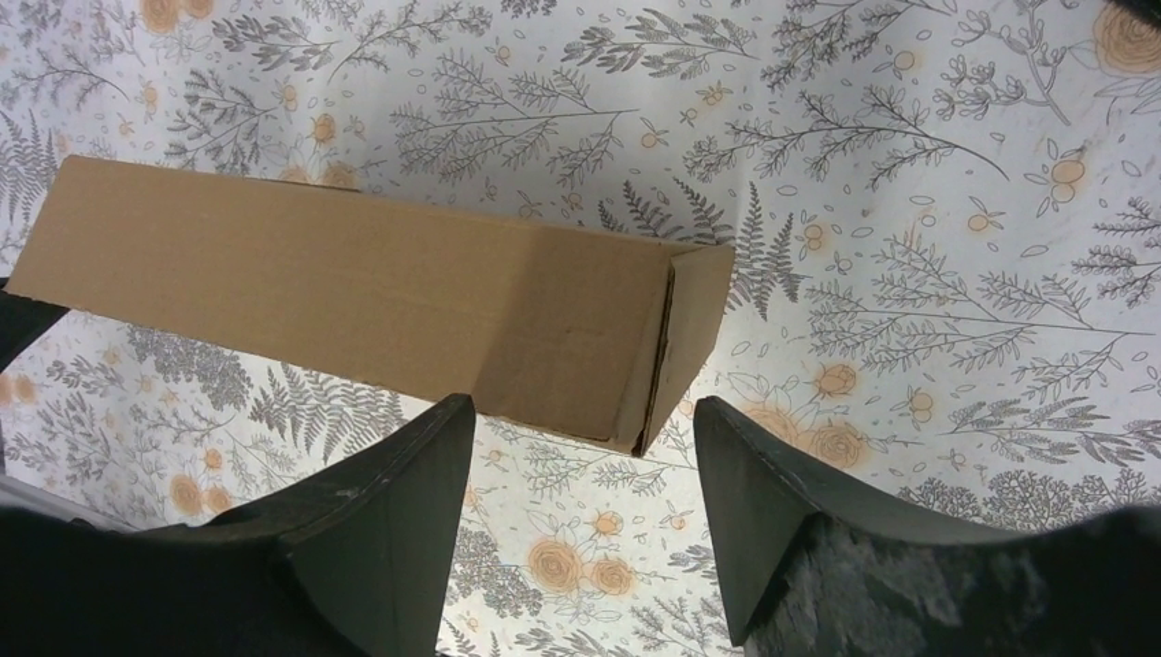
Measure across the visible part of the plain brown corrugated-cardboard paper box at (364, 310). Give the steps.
True span ~ 6.0 cm
Edge pixels: (354, 379), (381, 199)
Apparent span = sqrt((381 - 354)**2 + (379 - 199)**2) = 182 px
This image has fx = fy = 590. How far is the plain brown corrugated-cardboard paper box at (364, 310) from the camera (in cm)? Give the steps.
Distance from the camera = focal length * true span / apparent span = 590 * 6.0 / 182 = 19.5 cm
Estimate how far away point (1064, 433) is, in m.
0.301
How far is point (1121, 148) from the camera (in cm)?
27.3
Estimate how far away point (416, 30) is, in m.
0.377
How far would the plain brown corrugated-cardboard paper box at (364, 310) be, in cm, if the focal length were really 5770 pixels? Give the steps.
Distance from the camera = focal length * true span / apparent span = 5770 * 6.0 / 182 = 190.2 cm
